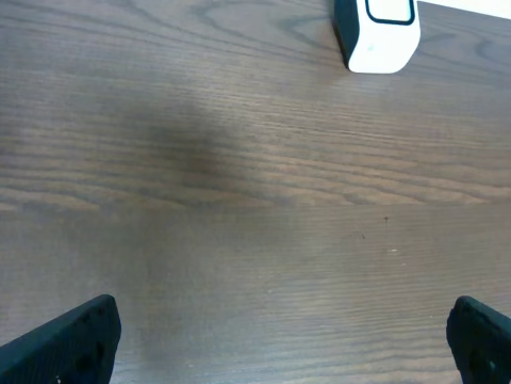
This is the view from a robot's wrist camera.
Operator: Is the tool tip left of the white barcode scanner? Yes or no?
Robot: yes
Operator: Measured only along the gripper's pointing direction, how far away from the fingertips is the white barcode scanner? No need to be exact.
Robot: 381 millimeters
Operator: I'd like to know the vertical offset, gripper frame, from my fingers' line to the white barcode scanner. No need to be exact.
Robot: 73 millimeters up
